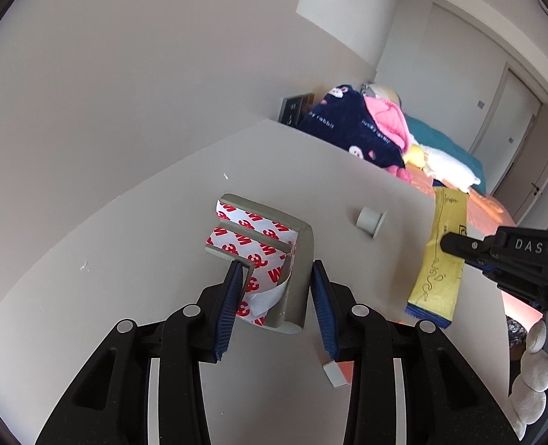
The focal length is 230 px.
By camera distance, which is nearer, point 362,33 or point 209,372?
point 209,372

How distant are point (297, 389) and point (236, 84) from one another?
32.9 centimetres

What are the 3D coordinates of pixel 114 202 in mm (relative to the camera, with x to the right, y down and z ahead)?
(-155, -19, 180)

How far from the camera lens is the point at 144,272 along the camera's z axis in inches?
5.62

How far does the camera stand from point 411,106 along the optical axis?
2.115 metres

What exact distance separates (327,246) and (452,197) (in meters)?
0.137

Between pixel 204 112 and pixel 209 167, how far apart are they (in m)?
0.069

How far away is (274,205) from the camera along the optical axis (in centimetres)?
22.6

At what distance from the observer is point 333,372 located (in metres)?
0.112

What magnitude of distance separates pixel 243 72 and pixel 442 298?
1.104 feet

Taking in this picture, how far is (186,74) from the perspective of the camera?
180 mm

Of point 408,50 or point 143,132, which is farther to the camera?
point 408,50

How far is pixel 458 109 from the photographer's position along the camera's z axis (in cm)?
181.3

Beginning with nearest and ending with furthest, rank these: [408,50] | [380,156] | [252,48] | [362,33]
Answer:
[252,48], [380,156], [362,33], [408,50]

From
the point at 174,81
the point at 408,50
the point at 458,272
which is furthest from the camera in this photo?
the point at 408,50

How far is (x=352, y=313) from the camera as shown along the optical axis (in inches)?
2.87

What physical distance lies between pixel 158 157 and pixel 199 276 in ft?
0.464

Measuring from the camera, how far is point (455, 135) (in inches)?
79.48

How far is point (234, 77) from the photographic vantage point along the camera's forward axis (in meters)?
0.247

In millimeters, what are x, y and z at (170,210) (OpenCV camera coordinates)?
(-95, -10, 191)

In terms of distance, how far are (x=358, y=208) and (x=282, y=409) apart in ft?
0.731

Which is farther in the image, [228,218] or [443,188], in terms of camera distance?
[443,188]

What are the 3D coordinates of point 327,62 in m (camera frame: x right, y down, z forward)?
(0.145, -0.442, 0.501)
